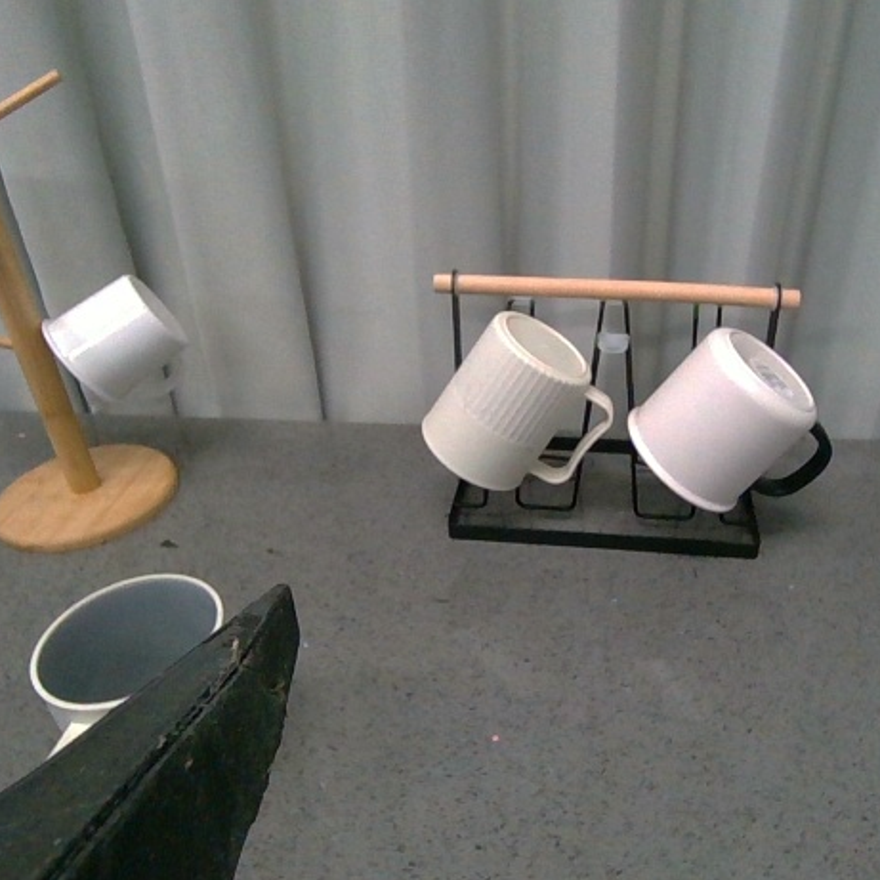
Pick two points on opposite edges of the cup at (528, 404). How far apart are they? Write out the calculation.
Real size ≈ 11.6 cm
Edges: (473, 484), (571, 343)
Size in pixels = √((571 − 473)² + (484 − 343)²) = 172 px
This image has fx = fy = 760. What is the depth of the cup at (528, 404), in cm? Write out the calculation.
Distance from the camera = focal length × real size / size in pixels = 760 × 11.6 / 172 = 51.3 cm
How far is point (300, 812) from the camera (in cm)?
37.5
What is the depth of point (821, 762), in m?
0.400
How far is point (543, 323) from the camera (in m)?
0.522
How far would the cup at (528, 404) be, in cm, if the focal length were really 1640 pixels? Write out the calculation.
Distance from the camera = focal length × real size / size in pixels = 1640 × 11.6 / 172 = 110.6 cm
